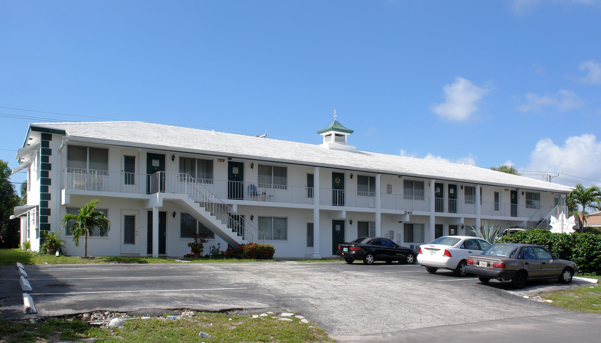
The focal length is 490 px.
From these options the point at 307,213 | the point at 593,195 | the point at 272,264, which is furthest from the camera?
the point at 593,195

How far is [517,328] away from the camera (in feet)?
30.5

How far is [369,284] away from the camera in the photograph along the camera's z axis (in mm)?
13641

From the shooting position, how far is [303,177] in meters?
27.3

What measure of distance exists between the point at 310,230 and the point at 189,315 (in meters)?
19.0

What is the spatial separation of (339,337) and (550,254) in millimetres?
9962

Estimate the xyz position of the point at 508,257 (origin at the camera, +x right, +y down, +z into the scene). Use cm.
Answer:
(596, 246, 1413)

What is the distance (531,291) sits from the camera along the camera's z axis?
1369 cm

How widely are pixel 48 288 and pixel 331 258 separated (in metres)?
17.7

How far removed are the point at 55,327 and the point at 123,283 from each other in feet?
15.1

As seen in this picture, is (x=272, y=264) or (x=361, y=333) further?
(x=272, y=264)

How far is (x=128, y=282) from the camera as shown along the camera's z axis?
470 inches

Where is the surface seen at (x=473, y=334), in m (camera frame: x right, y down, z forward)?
(3.02, 2.86, 8.64)

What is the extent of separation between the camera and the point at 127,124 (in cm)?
2506

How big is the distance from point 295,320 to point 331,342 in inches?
47.8

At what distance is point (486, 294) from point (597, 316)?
2.67m

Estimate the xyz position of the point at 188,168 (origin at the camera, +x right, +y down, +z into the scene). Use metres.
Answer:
(-5.37, -0.13, 23.56)

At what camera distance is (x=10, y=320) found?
729 cm

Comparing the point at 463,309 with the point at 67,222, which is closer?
the point at 463,309

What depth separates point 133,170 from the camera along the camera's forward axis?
22.2m

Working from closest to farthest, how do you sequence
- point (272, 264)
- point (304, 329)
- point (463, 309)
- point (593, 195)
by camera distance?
1. point (304, 329)
2. point (463, 309)
3. point (272, 264)
4. point (593, 195)

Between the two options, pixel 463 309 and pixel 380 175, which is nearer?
pixel 463 309

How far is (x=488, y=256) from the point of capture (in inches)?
569
